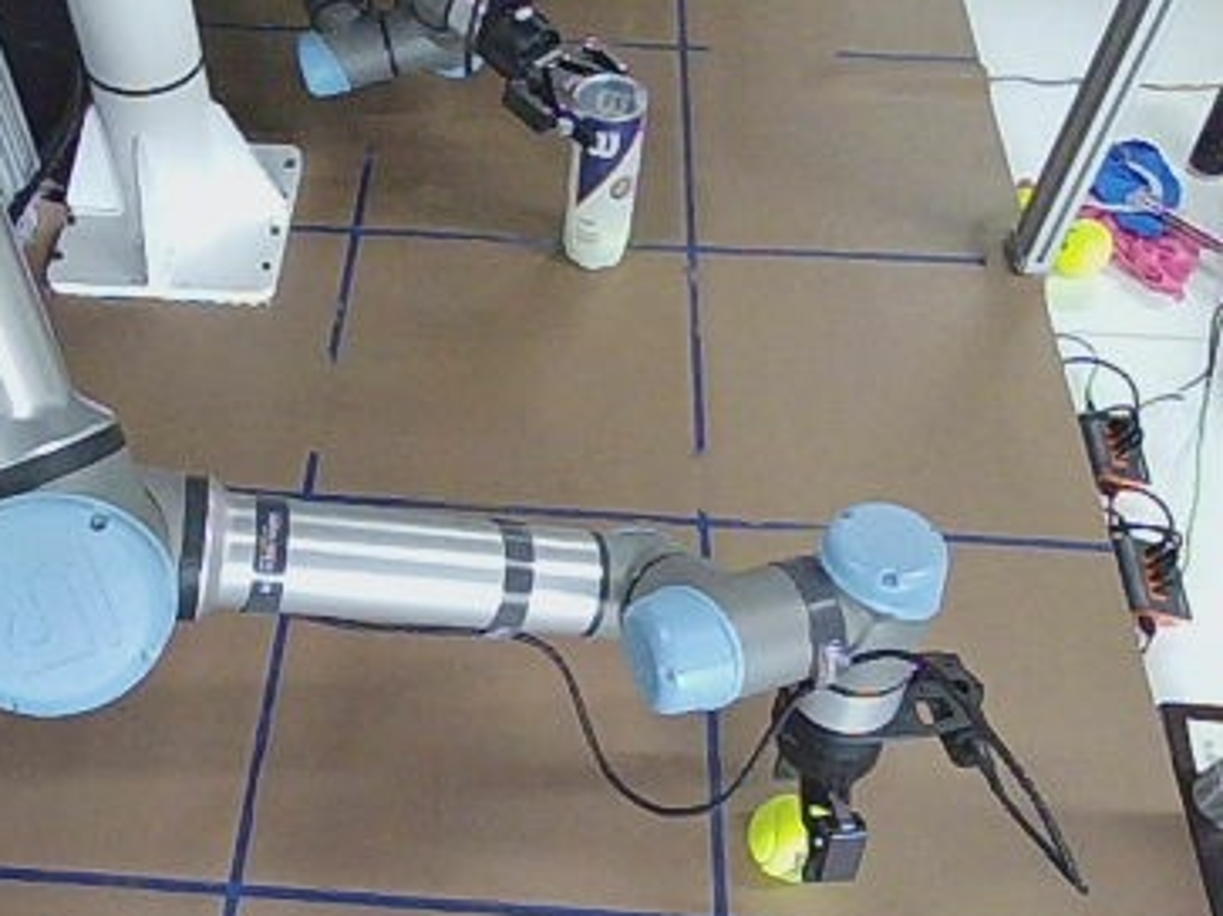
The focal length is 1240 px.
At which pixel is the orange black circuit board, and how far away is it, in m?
(1113, 436), 1.381 m
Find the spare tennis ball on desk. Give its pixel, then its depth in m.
(1083, 247), 1.545 m
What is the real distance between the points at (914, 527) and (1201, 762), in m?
0.556
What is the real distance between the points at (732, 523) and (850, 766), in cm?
41.4
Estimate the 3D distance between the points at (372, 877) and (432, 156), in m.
0.926
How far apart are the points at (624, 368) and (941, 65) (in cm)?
72.0
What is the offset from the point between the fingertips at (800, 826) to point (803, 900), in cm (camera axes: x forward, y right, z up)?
3.5, 1.2, -6.8
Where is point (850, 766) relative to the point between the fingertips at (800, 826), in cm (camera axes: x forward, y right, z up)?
-12.1, 0.3, 7.0
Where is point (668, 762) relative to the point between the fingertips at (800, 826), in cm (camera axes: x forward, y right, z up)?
10.6, -8.7, 3.2
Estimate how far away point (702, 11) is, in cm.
174.9
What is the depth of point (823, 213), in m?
1.501
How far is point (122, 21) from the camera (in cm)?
121.0
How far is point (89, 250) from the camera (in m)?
1.433
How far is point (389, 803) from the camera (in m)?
1.065
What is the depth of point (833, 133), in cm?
158.6
